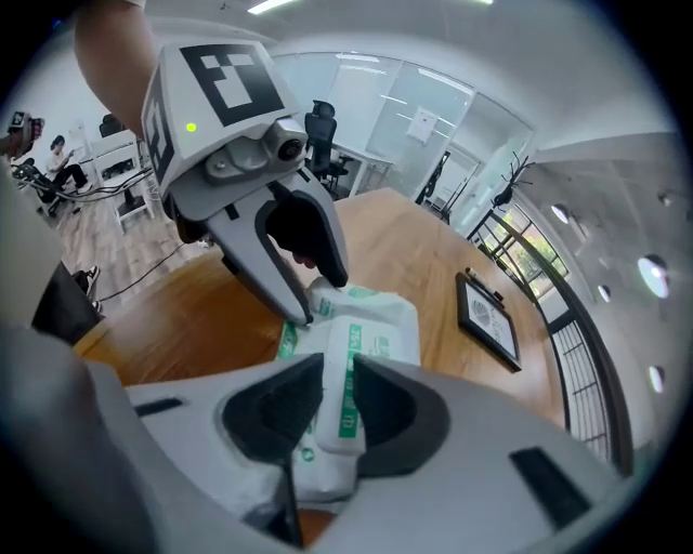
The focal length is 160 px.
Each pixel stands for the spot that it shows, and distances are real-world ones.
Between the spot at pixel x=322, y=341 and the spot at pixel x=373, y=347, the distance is 4.1 cm.
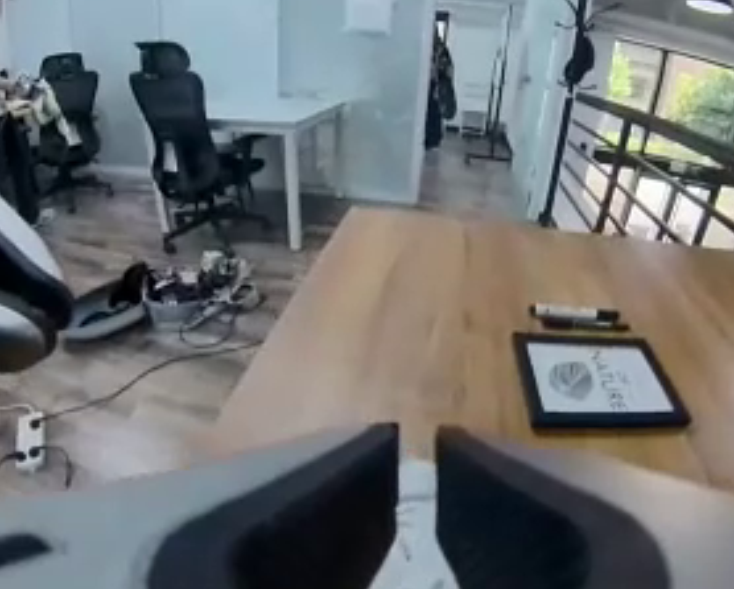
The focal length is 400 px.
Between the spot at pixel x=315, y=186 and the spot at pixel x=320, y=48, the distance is 104.9 cm.
